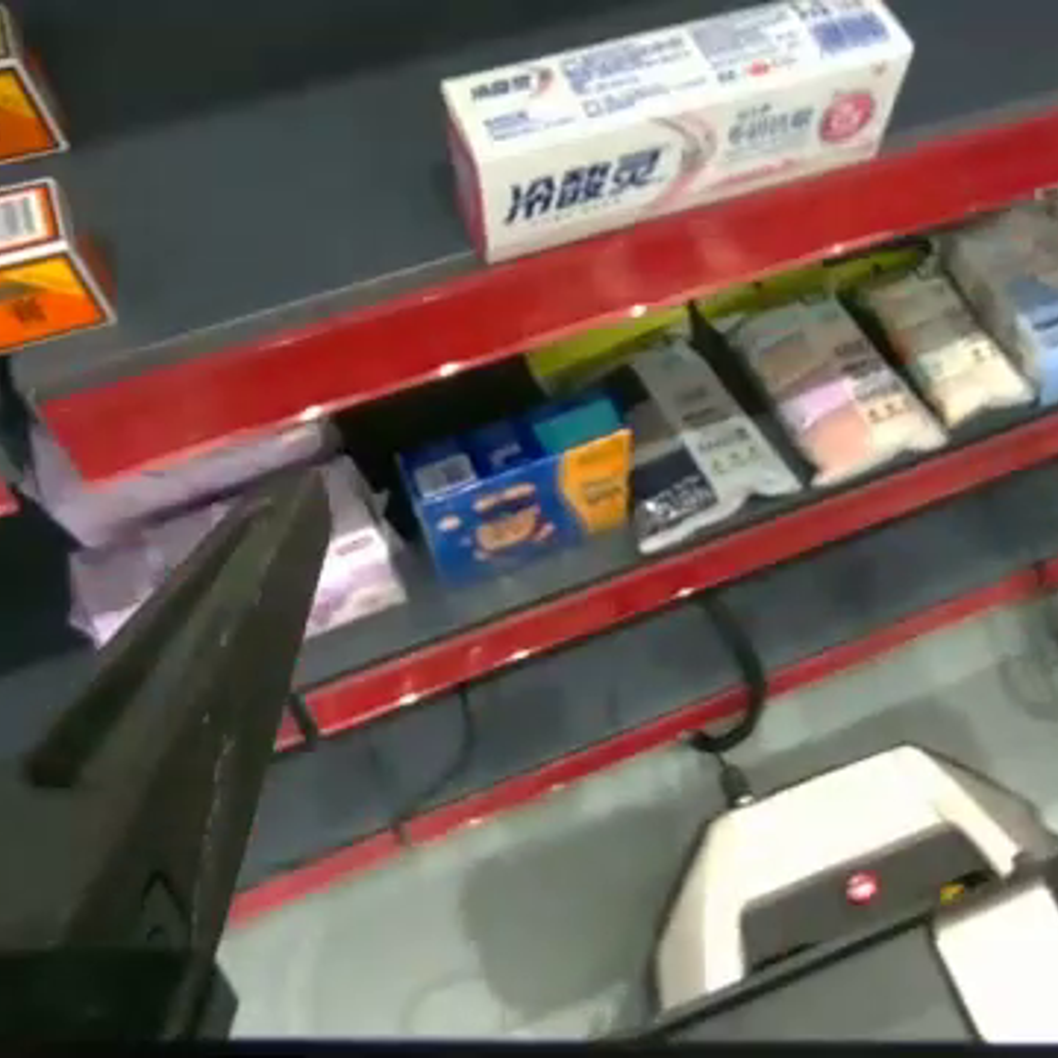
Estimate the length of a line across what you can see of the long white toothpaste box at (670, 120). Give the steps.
Actual span ≈ 19.2 cm
Edges: (460, 173), (905, 62)
Span in the image = sqrt((905 - 460)^2 + (173 - 62)^2) = 459 px
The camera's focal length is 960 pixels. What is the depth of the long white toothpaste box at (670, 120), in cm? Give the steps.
Distance from the camera = focal length * actual span / span in the image = 960 * 19.2 / 459 = 40.2 cm
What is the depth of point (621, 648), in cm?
119.5
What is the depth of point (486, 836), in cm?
119.7
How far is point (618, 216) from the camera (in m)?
0.408
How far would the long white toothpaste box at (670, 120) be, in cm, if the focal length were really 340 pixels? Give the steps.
Distance from the camera = focal length * actual span / span in the image = 340 * 19.2 / 459 = 14.2 cm
